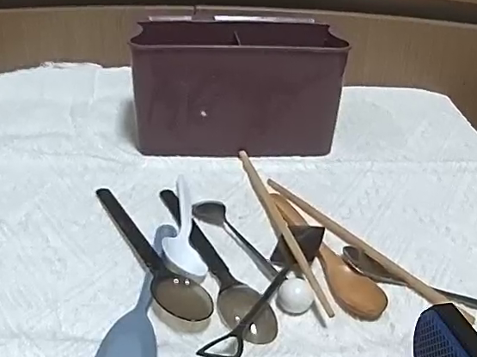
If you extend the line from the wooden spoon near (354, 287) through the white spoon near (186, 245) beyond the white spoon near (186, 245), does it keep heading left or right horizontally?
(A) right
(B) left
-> B
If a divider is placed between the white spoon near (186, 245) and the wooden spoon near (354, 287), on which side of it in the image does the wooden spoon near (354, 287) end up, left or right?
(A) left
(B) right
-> B
